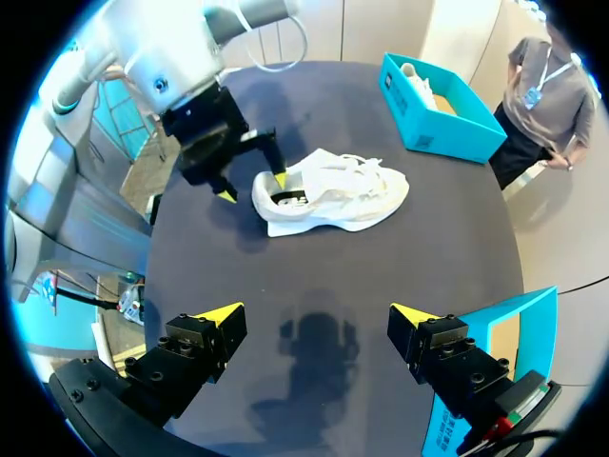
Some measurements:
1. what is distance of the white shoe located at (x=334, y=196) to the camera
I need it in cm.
28.6 centimetres
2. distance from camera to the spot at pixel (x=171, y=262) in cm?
35.5 centimetres
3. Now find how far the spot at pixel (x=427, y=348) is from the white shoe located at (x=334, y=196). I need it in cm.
24.6 centimetres
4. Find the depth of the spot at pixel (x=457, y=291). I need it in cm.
32.8 centimetres
